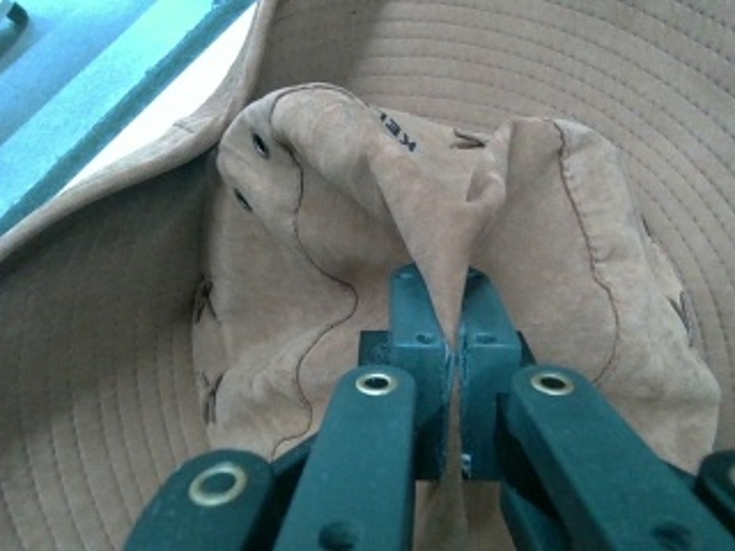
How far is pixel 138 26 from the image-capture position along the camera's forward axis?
1.506 m

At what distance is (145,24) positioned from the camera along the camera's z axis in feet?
4.933

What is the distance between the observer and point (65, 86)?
145.3cm

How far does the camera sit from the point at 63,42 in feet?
5.030

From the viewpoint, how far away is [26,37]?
1.570m

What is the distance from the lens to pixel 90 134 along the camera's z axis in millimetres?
1365

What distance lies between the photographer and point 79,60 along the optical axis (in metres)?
1.488
